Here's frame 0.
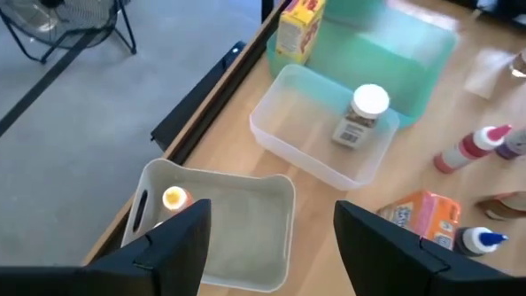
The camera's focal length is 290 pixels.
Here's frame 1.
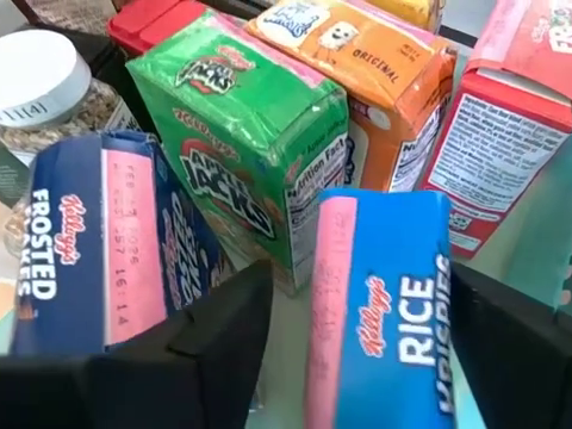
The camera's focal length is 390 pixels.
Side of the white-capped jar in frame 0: right.
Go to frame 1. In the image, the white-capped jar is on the left.
